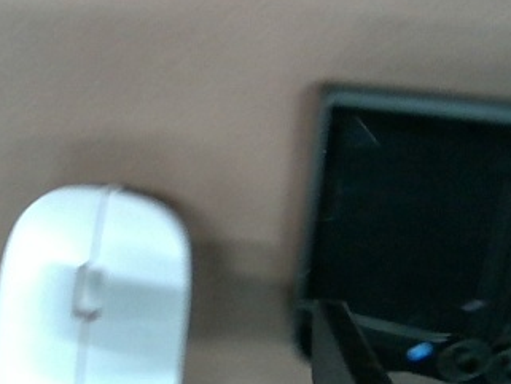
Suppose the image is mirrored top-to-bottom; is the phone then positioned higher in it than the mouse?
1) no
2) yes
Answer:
1
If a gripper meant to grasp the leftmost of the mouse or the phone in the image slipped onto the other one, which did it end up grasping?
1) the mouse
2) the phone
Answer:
2
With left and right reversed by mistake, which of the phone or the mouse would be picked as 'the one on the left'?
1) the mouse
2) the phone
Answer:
2
